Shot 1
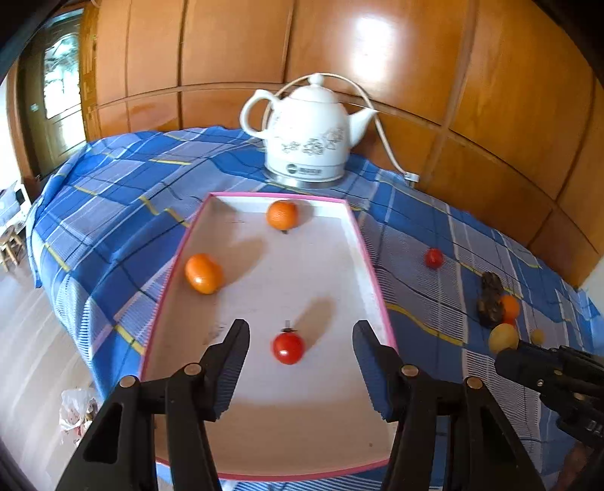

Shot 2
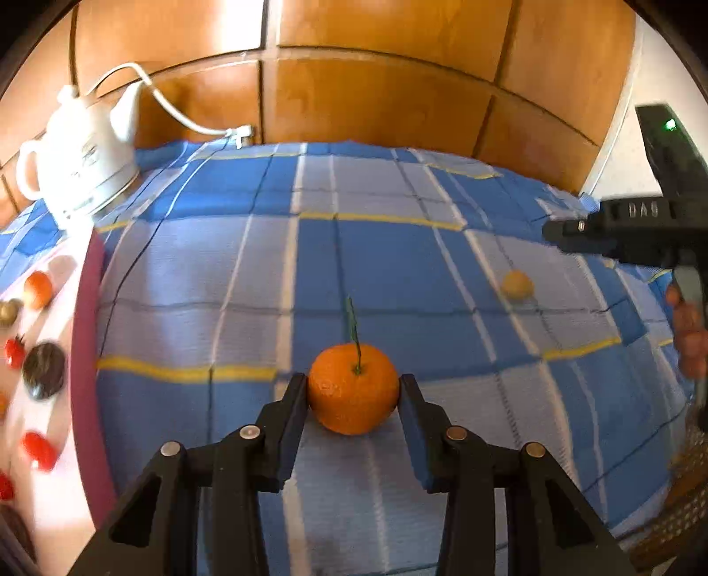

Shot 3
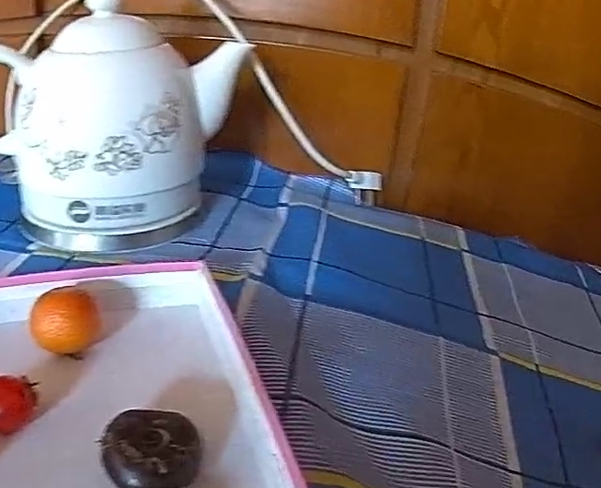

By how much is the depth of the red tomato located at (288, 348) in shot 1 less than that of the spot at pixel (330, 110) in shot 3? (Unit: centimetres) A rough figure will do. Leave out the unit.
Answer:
41
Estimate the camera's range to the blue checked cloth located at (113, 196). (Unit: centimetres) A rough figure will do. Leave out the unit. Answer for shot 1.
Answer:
32
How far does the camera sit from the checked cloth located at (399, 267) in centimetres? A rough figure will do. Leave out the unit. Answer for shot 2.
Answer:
21
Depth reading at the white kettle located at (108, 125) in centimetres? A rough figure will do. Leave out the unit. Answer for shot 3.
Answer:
37
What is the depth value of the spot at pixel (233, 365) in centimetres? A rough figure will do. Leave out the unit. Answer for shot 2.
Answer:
14
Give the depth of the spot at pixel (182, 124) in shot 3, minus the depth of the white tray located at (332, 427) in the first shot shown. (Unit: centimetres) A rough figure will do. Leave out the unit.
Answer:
27
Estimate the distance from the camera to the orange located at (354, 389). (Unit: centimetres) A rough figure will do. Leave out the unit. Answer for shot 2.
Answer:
10
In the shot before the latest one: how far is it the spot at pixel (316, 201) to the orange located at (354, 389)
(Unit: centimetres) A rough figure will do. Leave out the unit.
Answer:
21
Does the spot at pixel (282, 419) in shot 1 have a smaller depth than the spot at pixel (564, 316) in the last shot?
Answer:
Yes
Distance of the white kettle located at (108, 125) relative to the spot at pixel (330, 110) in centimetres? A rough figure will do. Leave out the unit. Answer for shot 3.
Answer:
26
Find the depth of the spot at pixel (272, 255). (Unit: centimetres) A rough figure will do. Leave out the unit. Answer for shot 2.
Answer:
20
